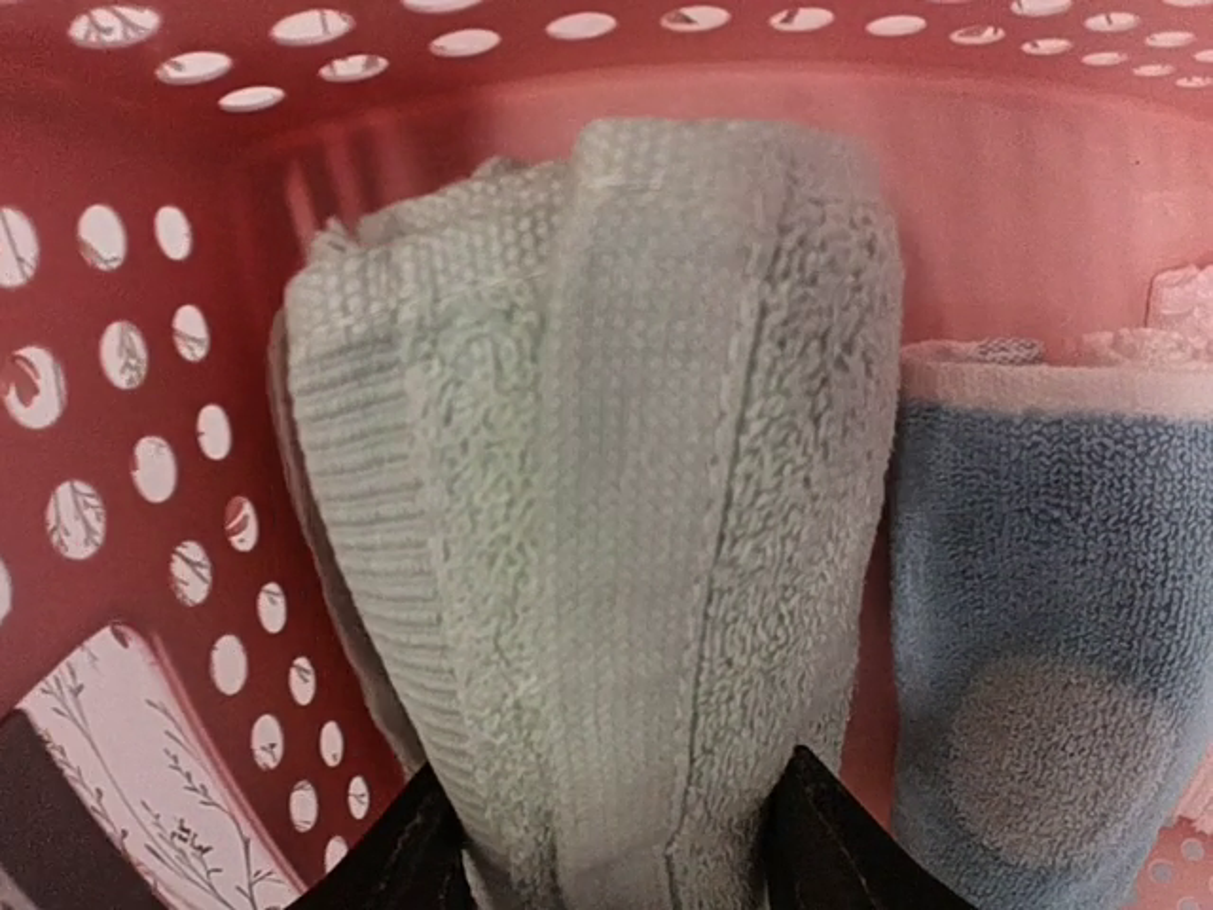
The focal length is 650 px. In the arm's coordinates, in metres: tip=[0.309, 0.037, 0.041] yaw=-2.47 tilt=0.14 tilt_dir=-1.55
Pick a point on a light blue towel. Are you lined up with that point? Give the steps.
Light blue towel: at (1054, 497)
Spot straight below the gripper: (617, 780)
Gap right in the image ≈ 0.064 m
Gap up in the image ≈ 0.046 m
Image right, in the arm's axes = (cos(yaw), sin(yaw)) = (cos(-2.47), sin(-2.47)) = (-0.783, -0.622)
Image up, in the arm's axes = (-sin(yaw), cos(yaw)) = (0.622, -0.783)
Move = gap right * image right + gap up * image up = 0.064 * (-0.783, -0.622) + 0.046 * (0.622, -0.783) = (-0.022, -0.076) m
New position = tip + move = (0.309, 0.037) + (-0.022, -0.076) = (0.287, -0.039) m
Length of the move = sqrt((-0.022)^2 + (-0.076)^2) = 0.079 m
Lined up (within 0.02 m)? 0.079 >= 0.02, so no
